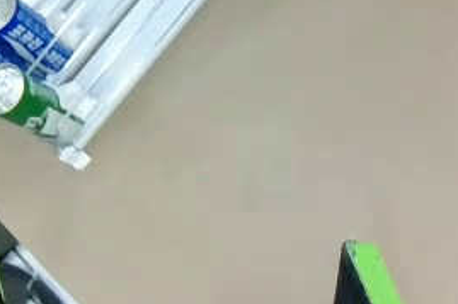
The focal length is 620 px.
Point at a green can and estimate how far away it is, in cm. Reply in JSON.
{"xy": [14, 95], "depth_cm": 58.2}
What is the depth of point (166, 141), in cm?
67.0
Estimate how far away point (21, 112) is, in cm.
59.3
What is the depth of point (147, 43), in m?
0.709
